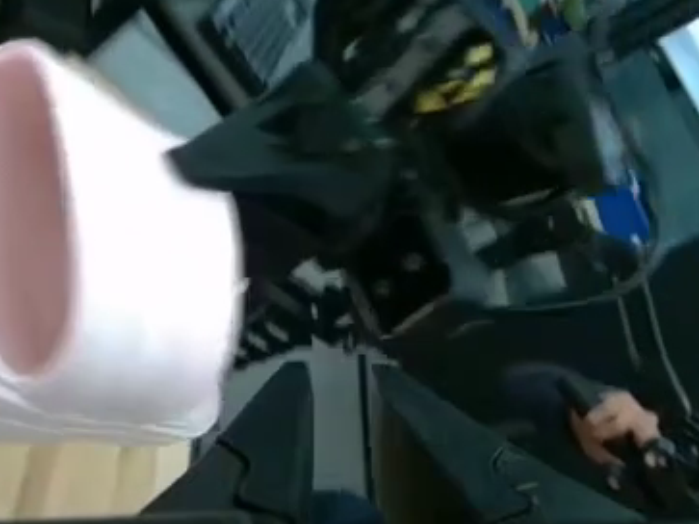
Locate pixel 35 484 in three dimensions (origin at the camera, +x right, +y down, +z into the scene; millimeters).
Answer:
(-267, 190, 500)

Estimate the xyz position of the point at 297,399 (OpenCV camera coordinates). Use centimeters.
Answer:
(-0.8, 2.0, 8.8)

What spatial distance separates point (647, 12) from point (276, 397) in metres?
0.637

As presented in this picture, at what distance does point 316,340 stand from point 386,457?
905 millimetres

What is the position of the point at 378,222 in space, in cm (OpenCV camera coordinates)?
(1.0, -1.5, 24.1)

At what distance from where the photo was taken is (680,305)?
8.573ft

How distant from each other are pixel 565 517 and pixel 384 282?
0.206 metres

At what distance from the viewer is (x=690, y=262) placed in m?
2.696

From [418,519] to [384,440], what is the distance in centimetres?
1.6

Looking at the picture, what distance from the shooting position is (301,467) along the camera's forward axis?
0.068 meters

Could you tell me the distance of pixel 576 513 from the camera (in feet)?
0.200

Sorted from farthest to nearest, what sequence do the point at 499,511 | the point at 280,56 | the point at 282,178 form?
the point at 280,56 > the point at 282,178 > the point at 499,511

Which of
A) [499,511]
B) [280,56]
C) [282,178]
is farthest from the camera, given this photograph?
[280,56]

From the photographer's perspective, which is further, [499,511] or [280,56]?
[280,56]

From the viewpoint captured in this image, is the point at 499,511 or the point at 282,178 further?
the point at 282,178

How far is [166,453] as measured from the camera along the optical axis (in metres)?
0.643

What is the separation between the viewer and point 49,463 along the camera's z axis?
0.519m

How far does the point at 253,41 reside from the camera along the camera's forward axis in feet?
3.343

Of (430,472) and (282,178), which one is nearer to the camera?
(430,472)

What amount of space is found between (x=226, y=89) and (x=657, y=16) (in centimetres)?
58.9

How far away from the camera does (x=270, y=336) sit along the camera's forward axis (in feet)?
3.201

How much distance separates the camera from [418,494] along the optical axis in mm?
78
